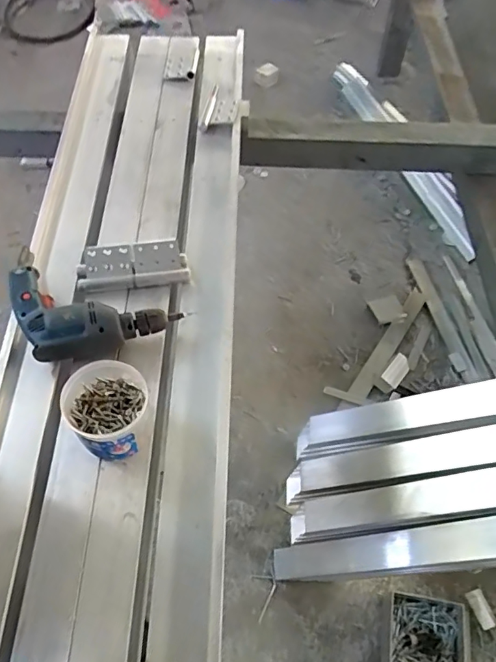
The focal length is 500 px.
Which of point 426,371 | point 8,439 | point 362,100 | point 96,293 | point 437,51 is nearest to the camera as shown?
point 8,439

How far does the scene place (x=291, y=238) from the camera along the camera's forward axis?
1764 millimetres

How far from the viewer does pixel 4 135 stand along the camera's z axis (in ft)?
4.426

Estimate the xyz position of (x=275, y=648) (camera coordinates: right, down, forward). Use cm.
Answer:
(6.1, 69.3, 98.9)

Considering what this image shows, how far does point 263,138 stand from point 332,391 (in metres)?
0.671

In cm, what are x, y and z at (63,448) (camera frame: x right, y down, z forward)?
(-26.6, 17.3, 69.1)

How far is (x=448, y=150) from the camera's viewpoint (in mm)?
1383

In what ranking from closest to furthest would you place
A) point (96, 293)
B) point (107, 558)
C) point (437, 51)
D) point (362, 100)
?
point (107, 558) → point (96, 293) → point (437, 51) → point (362, 100)

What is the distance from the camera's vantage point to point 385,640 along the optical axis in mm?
1016

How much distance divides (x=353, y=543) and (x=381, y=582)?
189mm

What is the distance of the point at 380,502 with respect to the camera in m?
0.999

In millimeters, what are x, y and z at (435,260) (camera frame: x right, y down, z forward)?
(625, -213, 1784)

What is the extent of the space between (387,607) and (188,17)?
253.3 cm

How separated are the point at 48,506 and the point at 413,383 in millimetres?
1160

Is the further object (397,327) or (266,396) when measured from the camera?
(397,327)

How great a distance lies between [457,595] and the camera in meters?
1.091

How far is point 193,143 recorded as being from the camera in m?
1.151

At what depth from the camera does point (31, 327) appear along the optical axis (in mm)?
786

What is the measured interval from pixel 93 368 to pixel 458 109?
151.4cm

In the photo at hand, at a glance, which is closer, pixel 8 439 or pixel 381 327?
pixel 8 439

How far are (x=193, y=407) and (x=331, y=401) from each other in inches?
28.15

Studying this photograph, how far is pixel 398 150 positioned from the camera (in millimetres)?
1370

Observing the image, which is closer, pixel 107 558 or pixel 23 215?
pixel 107 558
